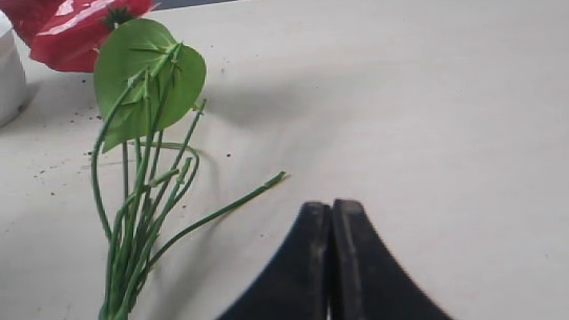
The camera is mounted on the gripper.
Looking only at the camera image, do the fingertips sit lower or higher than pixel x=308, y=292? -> higher
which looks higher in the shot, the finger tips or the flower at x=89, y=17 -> the flower at x=89, y=17
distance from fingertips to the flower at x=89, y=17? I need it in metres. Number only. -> 0.381
